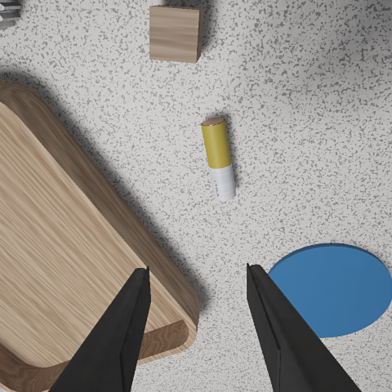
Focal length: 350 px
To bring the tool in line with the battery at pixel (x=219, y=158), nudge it right.
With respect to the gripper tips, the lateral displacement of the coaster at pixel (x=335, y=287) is 10.3 cm right.
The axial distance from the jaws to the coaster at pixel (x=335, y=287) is 12.7 cm.
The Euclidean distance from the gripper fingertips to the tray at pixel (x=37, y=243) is 19.6 cm.
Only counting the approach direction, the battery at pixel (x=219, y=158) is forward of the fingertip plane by 9.7 cm.
